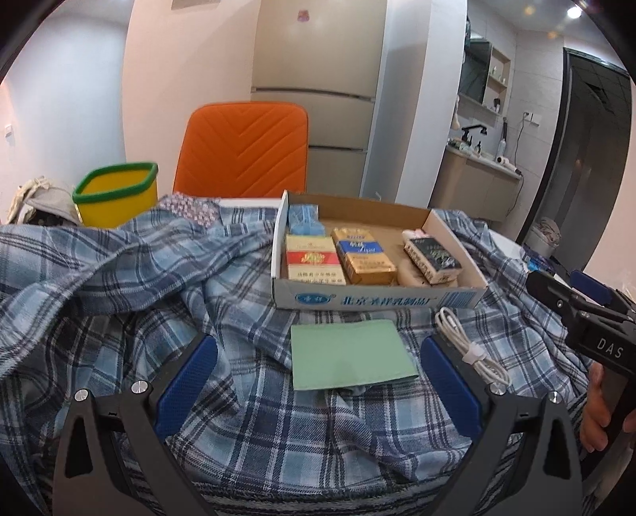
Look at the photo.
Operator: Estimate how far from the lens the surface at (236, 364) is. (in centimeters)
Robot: Approx. 17.6 centimeters.
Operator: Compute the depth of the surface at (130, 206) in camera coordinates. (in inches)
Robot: Approx. 9.7 inches.
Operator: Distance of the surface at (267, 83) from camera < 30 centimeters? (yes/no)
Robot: No.
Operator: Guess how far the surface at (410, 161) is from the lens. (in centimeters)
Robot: Approx. 111.8 centimeters.
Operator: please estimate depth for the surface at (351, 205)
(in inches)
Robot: Approx. 14.0 inches.
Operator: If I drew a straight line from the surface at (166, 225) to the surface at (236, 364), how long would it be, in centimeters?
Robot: Approx. 20.6 centimeters.
